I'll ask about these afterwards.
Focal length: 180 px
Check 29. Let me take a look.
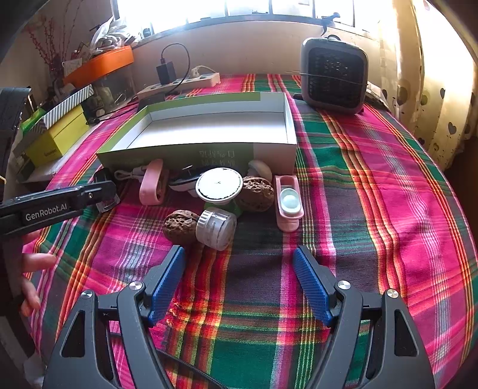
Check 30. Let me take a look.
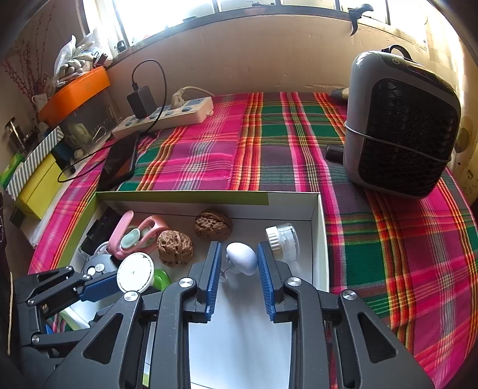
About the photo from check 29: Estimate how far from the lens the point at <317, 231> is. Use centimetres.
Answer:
13.0 centimeters
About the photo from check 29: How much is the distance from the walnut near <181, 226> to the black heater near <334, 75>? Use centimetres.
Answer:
30.5 centimeters
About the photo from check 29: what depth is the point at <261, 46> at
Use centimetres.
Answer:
42.4 centimeters
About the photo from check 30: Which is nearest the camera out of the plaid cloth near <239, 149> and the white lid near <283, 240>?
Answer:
the white lid
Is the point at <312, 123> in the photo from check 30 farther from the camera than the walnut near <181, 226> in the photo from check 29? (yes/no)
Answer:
yes
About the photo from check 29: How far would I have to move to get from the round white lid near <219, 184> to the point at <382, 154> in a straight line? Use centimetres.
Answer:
21.9 centimeters
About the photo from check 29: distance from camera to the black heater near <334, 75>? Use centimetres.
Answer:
21.2 centimeters
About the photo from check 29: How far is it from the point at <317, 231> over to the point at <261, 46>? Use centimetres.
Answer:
59.0 centimeters
